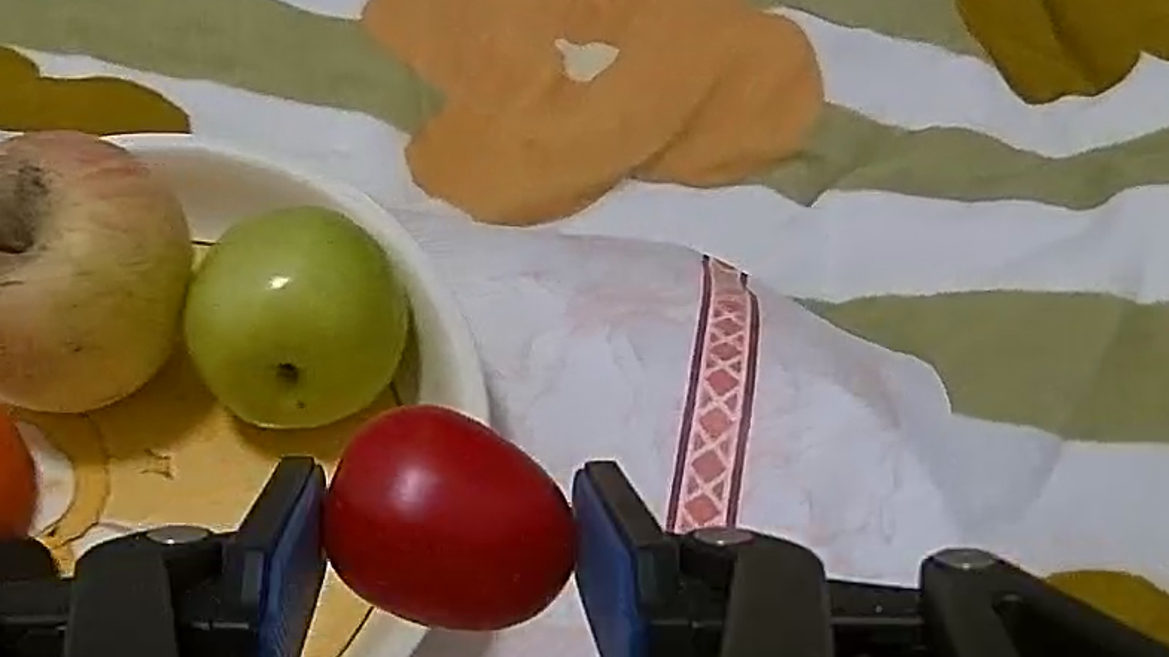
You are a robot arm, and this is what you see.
[request] A point further along the ray from the red tomato near 448,513 past the big reddish-yellow apple near 57,270 lies on which side of the big reddish-yellow apple near 57,270, right or left?
A) left
B) right
[reply] A) left
[request] If both were the same real size, which would look bigger in the photo: the red tomato near 448,513 or the green apple near 294,313?
A) the red tomato
B) the green apple
[reply] A) the red tomato
[request] With scissors working down from the picture's top, which of the red tomato near 448,513 or the green apple near 294,313 do they reach first?
A) the red tomato
B) the green apple
[reply] B) the green apple
[request] Would a person facing the camera need to reach to their left to get the green apple near 294,313?
A) no
B) yes
[reply] A) no
[request] With pixel columns counted from the left edge, is the big reddish-yellow apple near 57,270's column minus the centre column negative or positive?
A) negative
B) positive
[reply] A) negative
[request] To spot the green apple near 294,313 near the end of an edge-to-edge sweep of the photo, should the sweep begin at the left or right edge?
A) right
B) left
[reply] A) right
